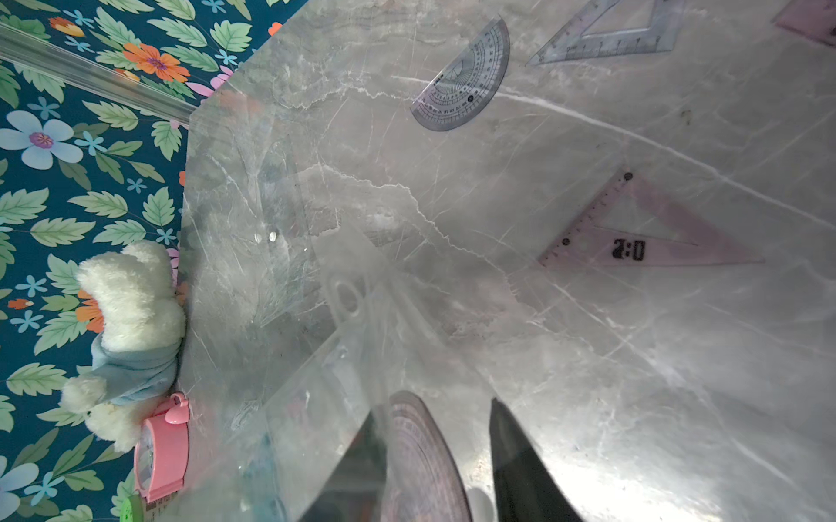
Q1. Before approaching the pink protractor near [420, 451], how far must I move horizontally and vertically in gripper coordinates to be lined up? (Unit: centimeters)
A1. 1 centimeter left, then 15 centimeters down

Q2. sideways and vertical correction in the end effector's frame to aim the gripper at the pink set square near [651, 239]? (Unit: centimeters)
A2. 12 centimeters right, then 2 centimeters up

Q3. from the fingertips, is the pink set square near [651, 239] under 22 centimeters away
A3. yep

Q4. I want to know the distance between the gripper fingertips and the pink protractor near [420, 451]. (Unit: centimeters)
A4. 17 centimeters

